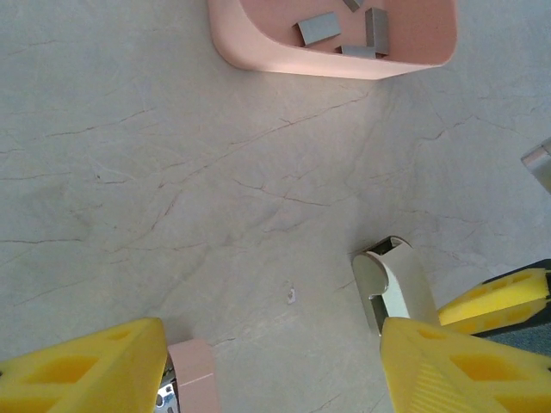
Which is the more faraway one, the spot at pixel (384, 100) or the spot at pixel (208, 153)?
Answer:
The spot at pixel (384, 100).
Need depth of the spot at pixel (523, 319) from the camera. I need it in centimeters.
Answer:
14.1 cm.
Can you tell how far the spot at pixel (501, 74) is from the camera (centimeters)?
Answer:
28.0 cm.
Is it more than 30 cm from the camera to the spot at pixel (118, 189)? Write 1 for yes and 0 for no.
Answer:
0
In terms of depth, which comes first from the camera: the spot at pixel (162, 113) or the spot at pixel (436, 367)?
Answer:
The spot at pixel (436, 367).
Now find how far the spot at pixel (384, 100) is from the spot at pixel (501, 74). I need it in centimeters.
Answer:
14.5 cm.
